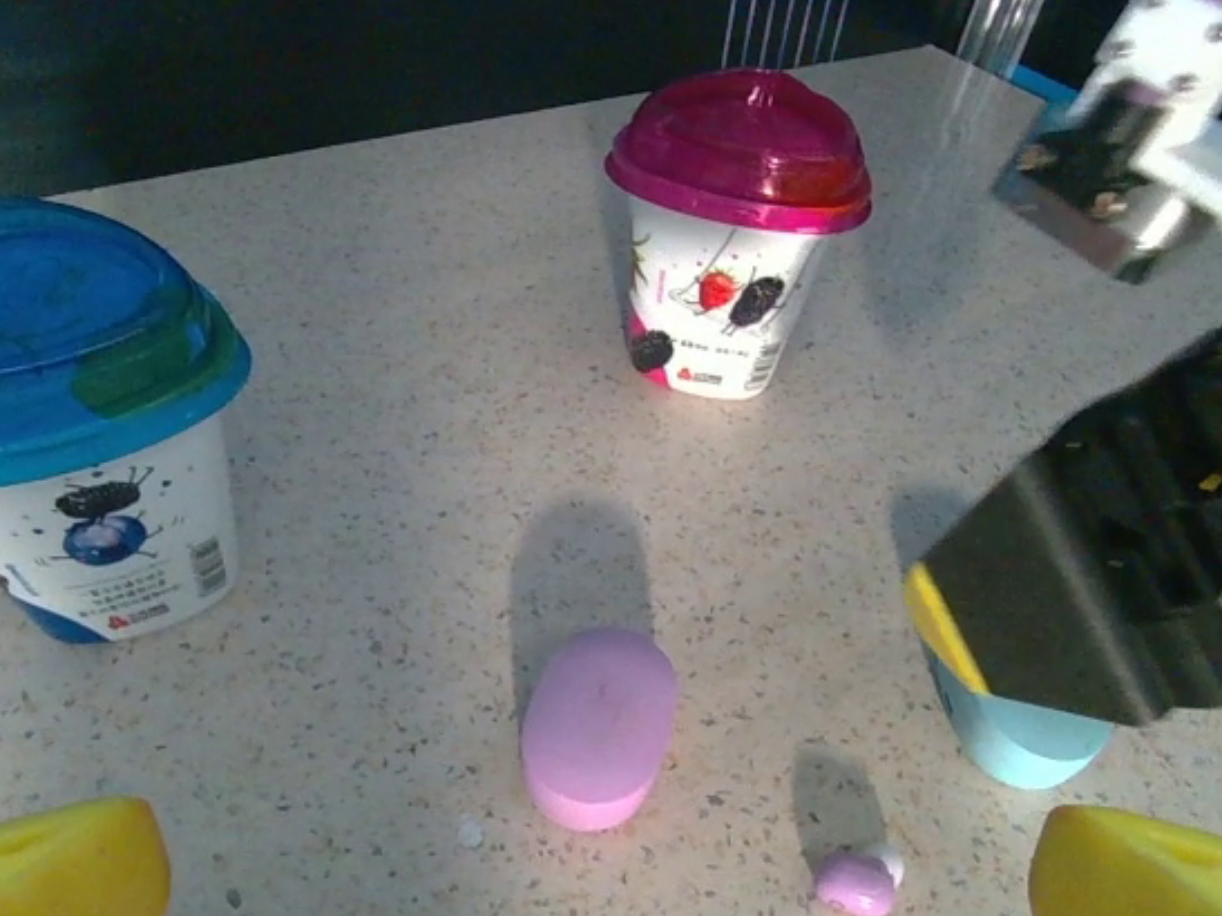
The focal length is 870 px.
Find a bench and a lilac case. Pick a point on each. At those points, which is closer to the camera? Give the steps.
Bench: at (385, 512), depth ≈ 32.5 cm
Lilac case: at (599, 722), depth ≈ 24.3 cm
Depths: 24.3 < 32.5
Closer to the camera: lilac case
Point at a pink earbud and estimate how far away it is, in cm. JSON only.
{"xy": [856, 885], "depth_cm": 23.0}
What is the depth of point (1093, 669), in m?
0.18
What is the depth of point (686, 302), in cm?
34.7
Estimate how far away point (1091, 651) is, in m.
0.18
